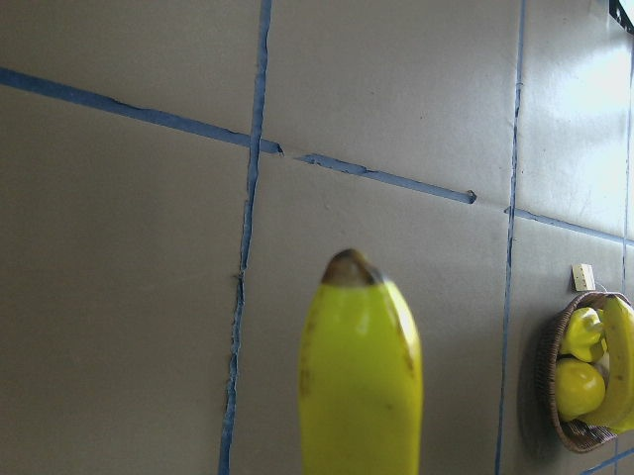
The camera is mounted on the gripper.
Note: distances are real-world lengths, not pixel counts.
How far is the spot at (158, 355) from the spot at (55, 171)?

5.5 inches

How far is the spot at (505, 23) from the spot at (620, 25)?

16.3 inches

How far is the spot at (340, 198) from the spot at (412, 330)?

12.0 inches

The spot at (412, 330) vs the spot at (55, 171), which is nearer the lens?

The spot at (412, 330)

